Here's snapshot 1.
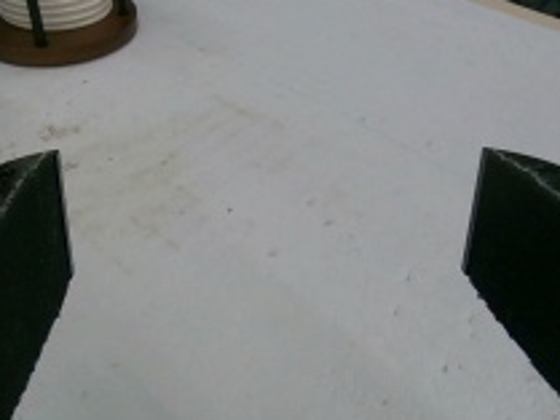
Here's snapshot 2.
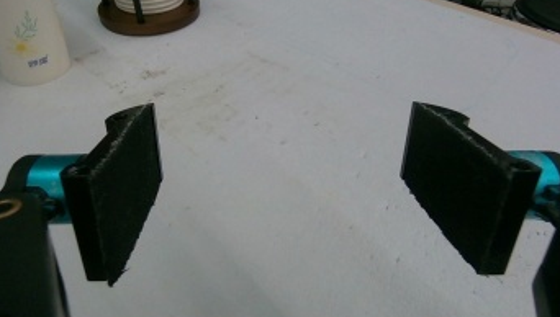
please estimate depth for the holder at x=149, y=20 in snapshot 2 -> About 33.7 cm.
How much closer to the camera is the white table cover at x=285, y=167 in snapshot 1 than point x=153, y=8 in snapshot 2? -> 5.3 cm.
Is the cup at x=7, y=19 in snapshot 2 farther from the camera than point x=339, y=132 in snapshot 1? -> No.
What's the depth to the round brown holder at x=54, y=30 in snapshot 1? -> About 34.8 cm.
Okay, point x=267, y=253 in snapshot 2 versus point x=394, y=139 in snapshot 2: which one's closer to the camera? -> Point x=267, y=253 in snapshot 2.
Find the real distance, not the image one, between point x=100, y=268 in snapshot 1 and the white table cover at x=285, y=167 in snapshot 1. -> About 10.6 cm.
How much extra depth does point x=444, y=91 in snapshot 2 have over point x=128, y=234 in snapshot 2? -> About 21.7 cm.
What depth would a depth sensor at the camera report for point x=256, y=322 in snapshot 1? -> About 21.9 cm.
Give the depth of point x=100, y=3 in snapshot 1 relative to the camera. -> About 36.1 cm.
